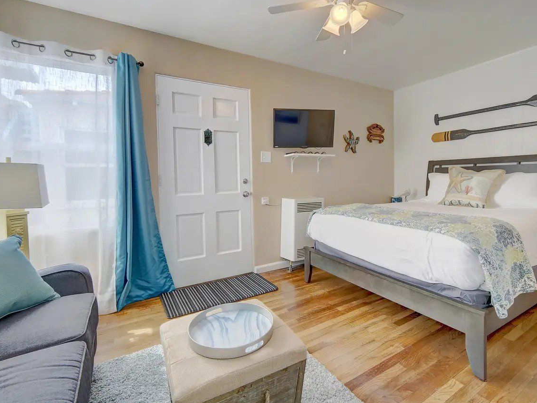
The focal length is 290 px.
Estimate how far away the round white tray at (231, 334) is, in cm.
120.0
